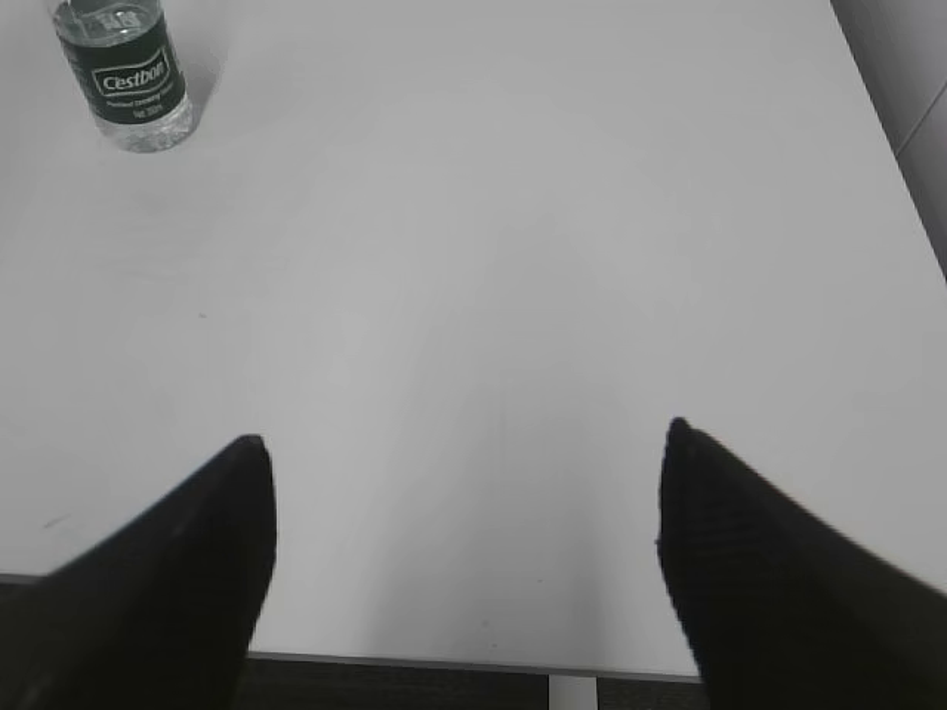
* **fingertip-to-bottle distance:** 38.0cm
